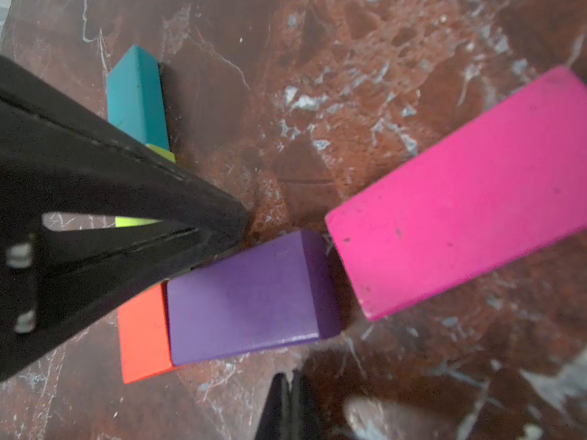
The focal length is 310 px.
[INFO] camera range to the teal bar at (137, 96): 15.0 cm
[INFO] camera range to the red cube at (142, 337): 12.2 cm
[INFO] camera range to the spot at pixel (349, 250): 8.3 cm
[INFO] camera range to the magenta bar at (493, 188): 6.8 cm
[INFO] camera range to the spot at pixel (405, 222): 7.6 cm
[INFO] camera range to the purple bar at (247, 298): 9.8 cm
